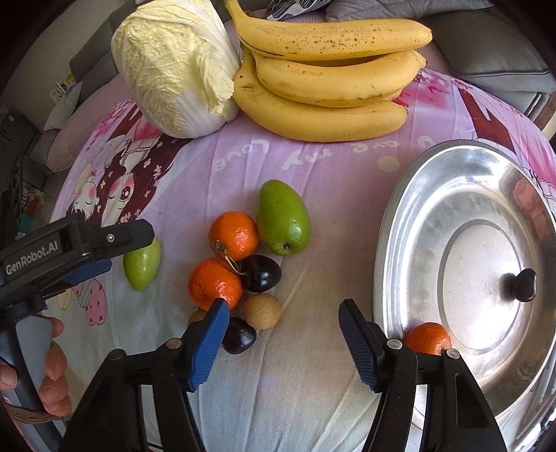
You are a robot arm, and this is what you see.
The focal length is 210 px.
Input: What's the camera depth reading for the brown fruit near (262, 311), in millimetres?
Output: The camera is separated from the brown fruit near (262, 311) by 132 millimetres.
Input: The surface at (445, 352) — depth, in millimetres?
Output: The camera is separated from the surface at (445, 352) by 61 millimetres.
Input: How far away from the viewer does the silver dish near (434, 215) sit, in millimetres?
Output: The silver dish near (434, 215) appears at a camera distance of 137 millimetres.
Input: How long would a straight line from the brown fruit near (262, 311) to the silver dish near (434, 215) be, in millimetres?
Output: Straight-line distance, the brown fruit near (262, 311) to the silver dish near (434, 215): 149 millimetres.
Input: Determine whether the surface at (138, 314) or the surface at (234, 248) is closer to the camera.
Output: Of the surface at (234, 248) and the surface at (138, 314), the one nearer the lens is the surface at (234, 248).
